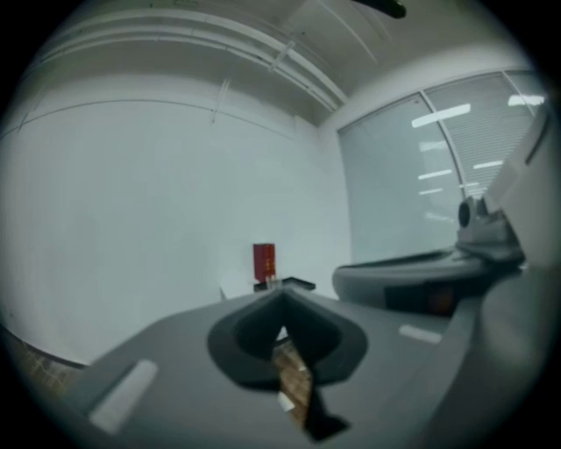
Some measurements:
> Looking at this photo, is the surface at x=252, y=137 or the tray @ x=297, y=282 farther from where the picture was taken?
the surface at x=252, y=137
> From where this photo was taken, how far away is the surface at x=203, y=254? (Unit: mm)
771 mm
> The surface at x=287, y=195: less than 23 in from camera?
no
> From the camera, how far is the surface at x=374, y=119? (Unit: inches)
40.0 in
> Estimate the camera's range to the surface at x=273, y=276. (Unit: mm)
660 mm
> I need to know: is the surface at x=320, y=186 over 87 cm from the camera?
yes
